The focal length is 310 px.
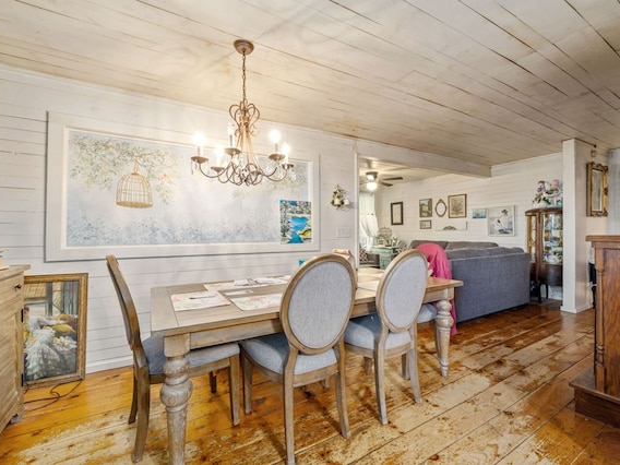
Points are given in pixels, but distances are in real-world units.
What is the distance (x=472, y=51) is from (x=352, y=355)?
2.56 meters

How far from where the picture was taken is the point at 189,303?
5.83 ft

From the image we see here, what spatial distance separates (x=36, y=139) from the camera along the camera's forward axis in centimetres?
233

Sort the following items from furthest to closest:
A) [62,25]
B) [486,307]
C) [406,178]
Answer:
[406,178] → [486,307] → [62,25]

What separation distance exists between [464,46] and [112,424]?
3.24 meters

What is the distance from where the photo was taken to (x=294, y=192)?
348 cm

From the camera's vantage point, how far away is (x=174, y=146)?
283 cm

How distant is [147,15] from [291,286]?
66.5 inches

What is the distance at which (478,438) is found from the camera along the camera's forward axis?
1.71 metres

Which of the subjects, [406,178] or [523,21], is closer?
[523,21]

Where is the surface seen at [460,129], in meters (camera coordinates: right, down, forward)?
(1.78, -1.23, 3.70)

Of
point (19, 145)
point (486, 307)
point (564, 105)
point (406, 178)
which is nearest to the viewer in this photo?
point (19, 145)

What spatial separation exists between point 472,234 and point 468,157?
1718 millimetres

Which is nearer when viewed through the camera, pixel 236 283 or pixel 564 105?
pixel 236 283

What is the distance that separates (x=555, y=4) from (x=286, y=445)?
8.86 ft

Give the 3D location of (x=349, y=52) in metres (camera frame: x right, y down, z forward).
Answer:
(0.27, -1.22, 2.11)

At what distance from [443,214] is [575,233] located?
2.67 meters

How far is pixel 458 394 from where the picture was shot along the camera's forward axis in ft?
7.06

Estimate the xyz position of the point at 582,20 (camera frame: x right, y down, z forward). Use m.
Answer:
(1.59, -1.24, 1.83)

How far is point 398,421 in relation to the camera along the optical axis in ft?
6.08

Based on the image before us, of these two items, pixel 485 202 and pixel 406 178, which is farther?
pixel 406 178

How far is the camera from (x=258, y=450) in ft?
5.32

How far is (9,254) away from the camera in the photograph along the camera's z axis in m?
2.25
